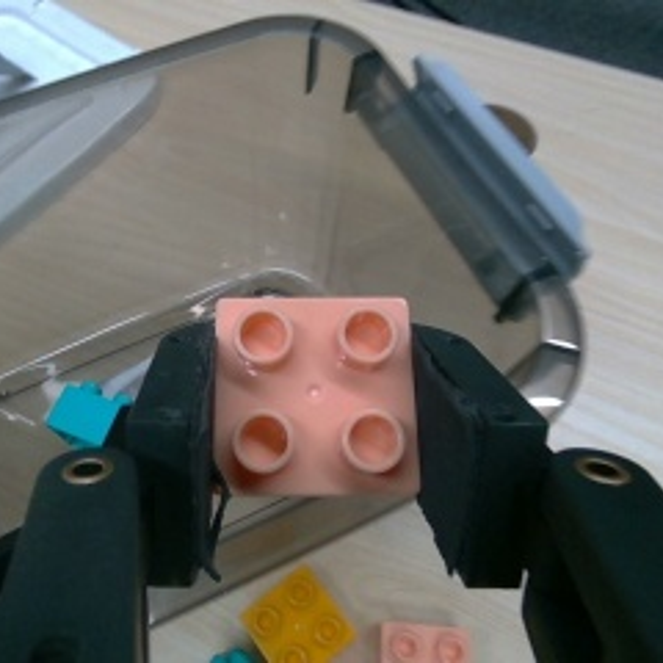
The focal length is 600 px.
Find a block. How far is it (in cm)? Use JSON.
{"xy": [313, 371], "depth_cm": 9.5}
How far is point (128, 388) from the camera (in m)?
0.285
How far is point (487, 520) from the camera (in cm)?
7.3
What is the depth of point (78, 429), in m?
0.241
